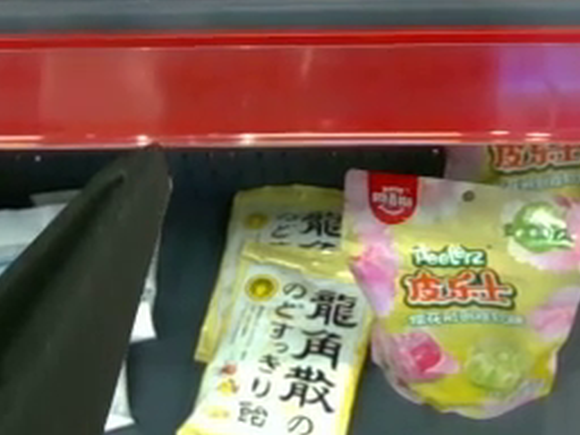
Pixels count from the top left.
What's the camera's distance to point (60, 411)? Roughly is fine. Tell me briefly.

Depth: 9 centimetres.

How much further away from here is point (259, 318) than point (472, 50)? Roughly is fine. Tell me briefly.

Close to 39 centimetres.

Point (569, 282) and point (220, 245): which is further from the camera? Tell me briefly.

Point (220, 245) is more distant.

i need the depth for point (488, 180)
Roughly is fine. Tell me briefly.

I'd estimate 49 centimetres.

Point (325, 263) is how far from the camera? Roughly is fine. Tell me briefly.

It's about 66 centimetres away.

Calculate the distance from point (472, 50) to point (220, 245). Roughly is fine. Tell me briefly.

~50 centimetres

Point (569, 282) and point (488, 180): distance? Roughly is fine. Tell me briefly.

Straight line: 9 centimetres.

